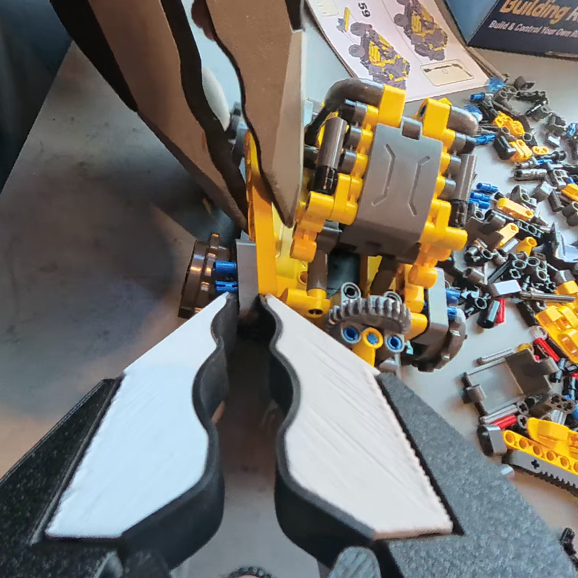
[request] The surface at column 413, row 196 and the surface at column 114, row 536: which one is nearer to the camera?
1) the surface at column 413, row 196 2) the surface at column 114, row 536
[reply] 2
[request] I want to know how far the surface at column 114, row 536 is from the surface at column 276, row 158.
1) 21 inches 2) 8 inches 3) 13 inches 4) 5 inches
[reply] 4
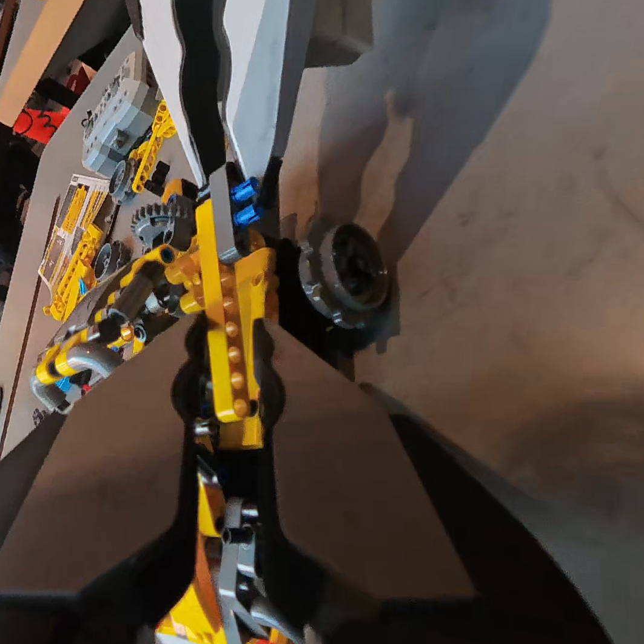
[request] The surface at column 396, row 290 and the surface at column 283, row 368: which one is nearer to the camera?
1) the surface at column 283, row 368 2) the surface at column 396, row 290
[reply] 1
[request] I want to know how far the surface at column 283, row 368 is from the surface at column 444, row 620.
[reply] 2 inches
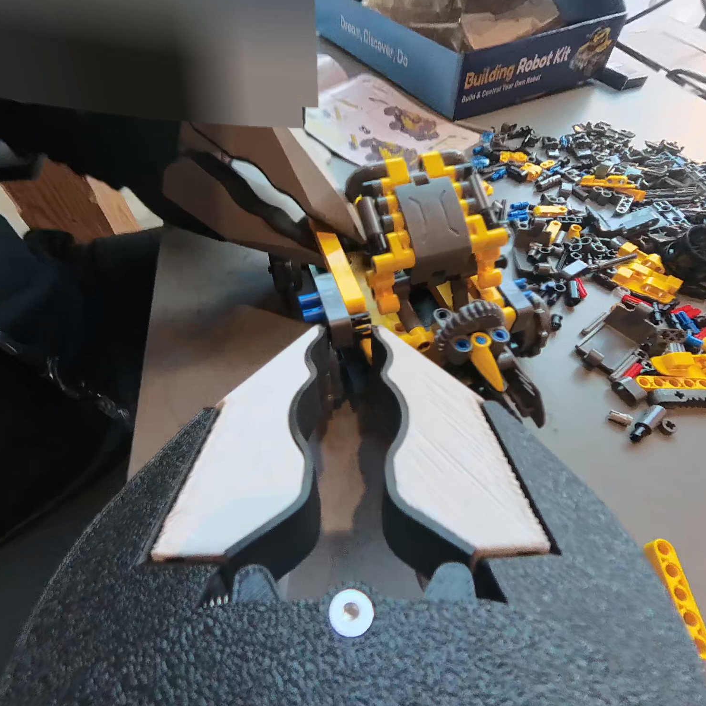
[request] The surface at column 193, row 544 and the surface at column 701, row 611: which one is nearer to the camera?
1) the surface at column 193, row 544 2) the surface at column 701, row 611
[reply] 1
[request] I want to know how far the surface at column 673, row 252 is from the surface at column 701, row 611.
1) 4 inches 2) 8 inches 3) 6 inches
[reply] 2
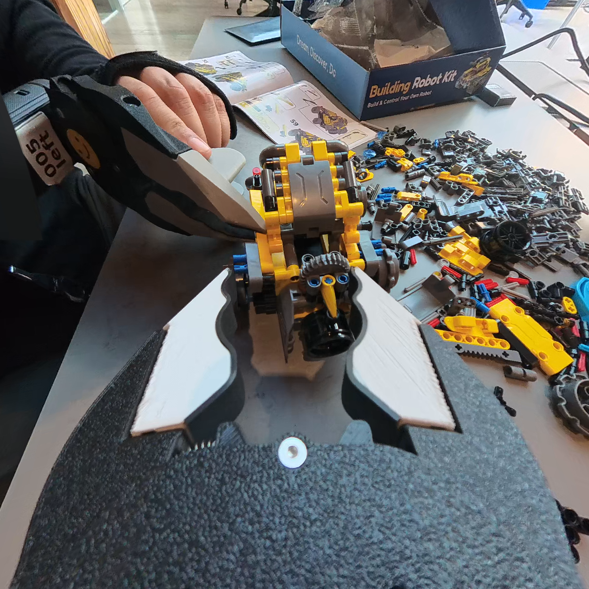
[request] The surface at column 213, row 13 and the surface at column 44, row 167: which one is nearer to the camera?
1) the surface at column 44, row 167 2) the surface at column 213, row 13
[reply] 1
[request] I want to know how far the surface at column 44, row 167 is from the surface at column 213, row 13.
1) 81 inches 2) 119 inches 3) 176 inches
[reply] 3
